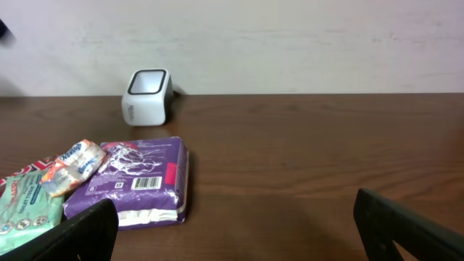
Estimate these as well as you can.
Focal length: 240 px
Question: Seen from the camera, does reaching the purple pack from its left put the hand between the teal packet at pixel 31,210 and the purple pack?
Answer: yes

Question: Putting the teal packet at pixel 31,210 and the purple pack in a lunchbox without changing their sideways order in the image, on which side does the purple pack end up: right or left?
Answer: right

